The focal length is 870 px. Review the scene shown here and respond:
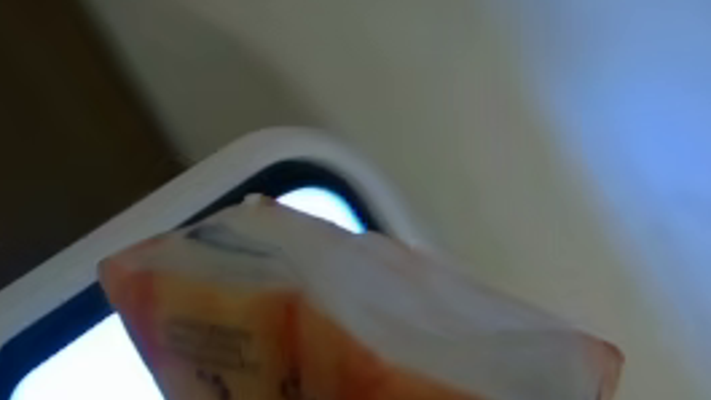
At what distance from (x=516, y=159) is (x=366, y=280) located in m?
0.128

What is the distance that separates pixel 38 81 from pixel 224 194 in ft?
0.353

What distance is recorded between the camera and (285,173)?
182 millimetres

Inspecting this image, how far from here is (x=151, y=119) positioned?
276 millimetres

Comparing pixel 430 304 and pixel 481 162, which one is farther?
pixel 481 162

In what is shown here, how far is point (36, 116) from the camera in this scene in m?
0.250

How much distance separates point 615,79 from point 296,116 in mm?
94

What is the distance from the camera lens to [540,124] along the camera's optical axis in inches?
7.98

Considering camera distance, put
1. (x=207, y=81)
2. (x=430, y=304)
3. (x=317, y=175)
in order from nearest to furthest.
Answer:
(x=430, y=304)
(x=317, y=175)
(x=207, y=81)

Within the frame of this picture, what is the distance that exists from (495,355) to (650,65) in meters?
0.121

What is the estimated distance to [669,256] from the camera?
19.6 centimetres

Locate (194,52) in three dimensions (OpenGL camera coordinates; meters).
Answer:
(-0.046, 0.042, -0.260)

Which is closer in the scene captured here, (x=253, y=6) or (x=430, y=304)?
(x=430, y=304)

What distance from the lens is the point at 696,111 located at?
0.179 metres

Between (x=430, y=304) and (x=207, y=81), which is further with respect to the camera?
(x=207, y=81)

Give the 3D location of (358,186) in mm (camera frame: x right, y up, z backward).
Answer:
(1, 2, -187)

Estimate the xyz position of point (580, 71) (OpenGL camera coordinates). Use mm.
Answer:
(49, 28, -191)

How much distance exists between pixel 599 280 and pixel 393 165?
0.062 metres

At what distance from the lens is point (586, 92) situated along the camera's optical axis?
7.59 inches

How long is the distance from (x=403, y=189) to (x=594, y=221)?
5.3cm

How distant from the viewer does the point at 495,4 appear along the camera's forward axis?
19.8cm

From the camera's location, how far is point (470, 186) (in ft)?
0.726

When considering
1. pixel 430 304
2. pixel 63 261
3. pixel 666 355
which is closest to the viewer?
pixel 430 304
